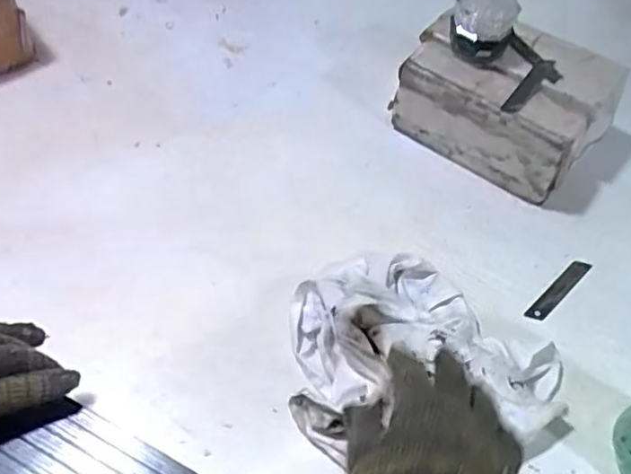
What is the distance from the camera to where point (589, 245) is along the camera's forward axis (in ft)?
2.12

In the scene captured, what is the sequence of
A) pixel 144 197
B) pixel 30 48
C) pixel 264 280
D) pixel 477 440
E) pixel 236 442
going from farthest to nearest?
pixel 30 48
pixel 144 197
pixel 264 280
pixel 236 442
pixel 477 440

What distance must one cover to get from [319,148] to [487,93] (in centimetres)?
20.5

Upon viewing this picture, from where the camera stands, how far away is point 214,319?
0.60 m

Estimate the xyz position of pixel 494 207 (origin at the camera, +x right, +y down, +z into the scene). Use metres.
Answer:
(0.196, -0.032, 0.664)

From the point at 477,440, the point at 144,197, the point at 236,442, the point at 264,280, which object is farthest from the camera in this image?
the point at 144,197

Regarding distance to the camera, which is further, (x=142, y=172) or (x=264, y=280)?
(x=142, y=172)

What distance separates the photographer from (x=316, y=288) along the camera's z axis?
0.59 metres

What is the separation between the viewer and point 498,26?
618mm

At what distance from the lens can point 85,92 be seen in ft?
2.50

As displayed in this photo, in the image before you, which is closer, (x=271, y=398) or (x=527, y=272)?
(x=271, y=398)

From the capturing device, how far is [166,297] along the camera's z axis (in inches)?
24.19

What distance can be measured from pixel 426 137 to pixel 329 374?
0.31 metres

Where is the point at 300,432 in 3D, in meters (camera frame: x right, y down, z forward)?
(-0.013, 0.165, 0.526)

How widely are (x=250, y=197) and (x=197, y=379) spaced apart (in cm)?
21.8

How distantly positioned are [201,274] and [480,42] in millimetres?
378

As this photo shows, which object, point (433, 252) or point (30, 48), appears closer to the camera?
point (433, 252)

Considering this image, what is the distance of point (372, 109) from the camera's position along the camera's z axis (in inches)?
29.40

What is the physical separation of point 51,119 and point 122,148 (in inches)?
4.02

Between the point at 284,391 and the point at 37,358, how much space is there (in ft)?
0.67

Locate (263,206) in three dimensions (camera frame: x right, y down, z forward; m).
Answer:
(-0.057, -0.033, 0.680)

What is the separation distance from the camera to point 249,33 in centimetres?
81.6

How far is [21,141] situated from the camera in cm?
72.8
